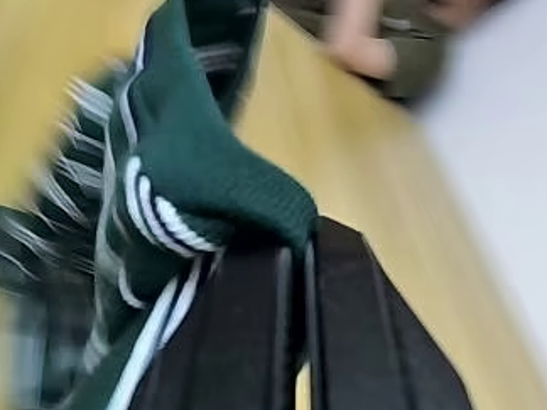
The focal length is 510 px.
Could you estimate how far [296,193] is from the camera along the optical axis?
3.44 inches

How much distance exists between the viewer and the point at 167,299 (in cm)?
8.9

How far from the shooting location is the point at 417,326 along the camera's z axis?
6.6cm

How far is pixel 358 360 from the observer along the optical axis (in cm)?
6.3

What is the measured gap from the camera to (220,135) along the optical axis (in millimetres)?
96

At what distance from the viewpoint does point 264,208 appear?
0.276 feet
